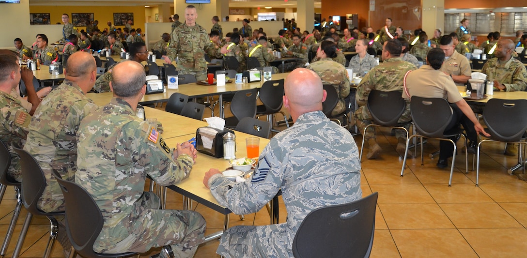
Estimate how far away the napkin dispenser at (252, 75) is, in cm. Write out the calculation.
Opposite edges: (242, 75), (261, 75)
Real size ~ 22.2 cm
Apparent size = 261 - 242 = 19 px
Focal length ~ 500 px
Depth = focal length * real size / apparent size = 500 * 22.2 / 19 = 584.2 cm
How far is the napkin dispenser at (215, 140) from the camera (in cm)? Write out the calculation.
Opposite edges: (196, 133), (234, 133)
Real size ~ 20.6 cm
Apparent size = 234 - 196 = 38 px
Depth = focal length * real size / apparent size = 500 * 20.6 / 38 = 271.1 cm
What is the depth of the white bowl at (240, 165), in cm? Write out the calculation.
Opposite edges: (229, 162), (253, 166)
Real size ~ 11.8 cm
Apparent size = sqrt((253 - 229)**2 + (166 - 162)**2) = 24 px
Depth = focal length * real size / apparent size = 500 * 11.8 / 24 = 245.8 cm
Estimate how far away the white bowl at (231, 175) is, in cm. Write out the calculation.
Opposite edges: (222, 171), (243, 175)
Real size ~ 10.0 cm
Apparent size = sqrt((243 - 222)**2 + (175 - 171)**2) = 21 px
Depth = focal length * real size / apparent size = 500 * 10.0 / 21 = 238.1 cm
